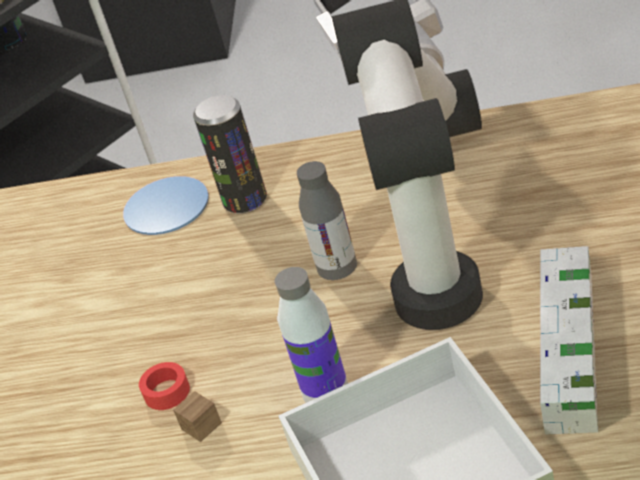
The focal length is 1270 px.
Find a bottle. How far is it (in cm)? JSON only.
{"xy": [308, 335], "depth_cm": 113.7}
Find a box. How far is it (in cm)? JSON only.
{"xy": [567, 342], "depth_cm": 113.8}
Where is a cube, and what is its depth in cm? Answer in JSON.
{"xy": [197, 416], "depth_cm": 118.5}
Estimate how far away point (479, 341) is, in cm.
122.1
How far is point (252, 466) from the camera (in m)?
1.162
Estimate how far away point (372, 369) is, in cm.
122.3
